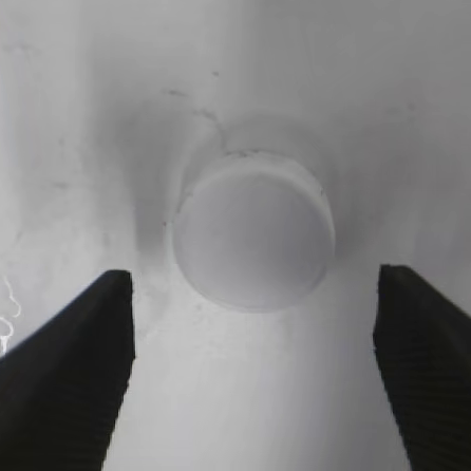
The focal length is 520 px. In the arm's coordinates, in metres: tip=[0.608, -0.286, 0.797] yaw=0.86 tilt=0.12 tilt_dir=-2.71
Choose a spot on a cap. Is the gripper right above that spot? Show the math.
Cap: pixel (253, 237)
Spot straight below the gripper: (257, 297)
Error right in the image ~ -0.001 m
Error up in the image ~ 0.015 m
Image right, in the arm's axes = (cos(yaw), sin(yaw)) = (cos(0.86), sin(0.86)) = (0.652, 0.758)
Image up, in the arm's axes = (-sin(yaw), cos(yaw)) = (-0.758, 0.652)
Move = error right * image right + error up * image up = -0.001 * (0.652, 0.758) + 0.015 * (-0.758, 0.652) = (-0.012, 0.009) m
Goal = tip + move = (0.608, -0.286) + (-0.012, 0.009) = (0.596, -0.277) m
Length of the move = sqrt((-0.012)**2 + 0.009**2) = 0.015 m
Lined up (within 0.02 m)? 0.015 < 0.02, so yes
